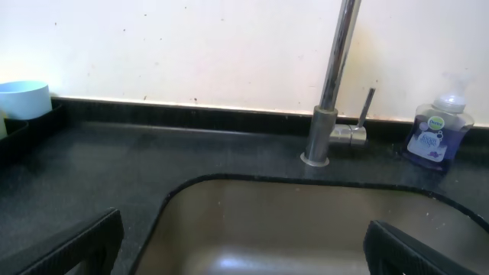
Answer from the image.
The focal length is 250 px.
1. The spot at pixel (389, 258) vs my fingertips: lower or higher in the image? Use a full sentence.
In the image, the spot at pixel (389, 258) appears lower than the fingertips.
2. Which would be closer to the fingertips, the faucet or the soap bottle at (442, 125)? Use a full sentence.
In the comparison of the faucet and the soap bottle at (442, 125), the gripper's nearest is the faucet.
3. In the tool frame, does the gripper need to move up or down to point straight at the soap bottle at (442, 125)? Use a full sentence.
For pointing at the soap bottle at (442, 125), the required vertical shift in the gripper's frame is down.
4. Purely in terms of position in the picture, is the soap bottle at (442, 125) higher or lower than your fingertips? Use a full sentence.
The soap bottle at (442, 125) is higher in the picture.
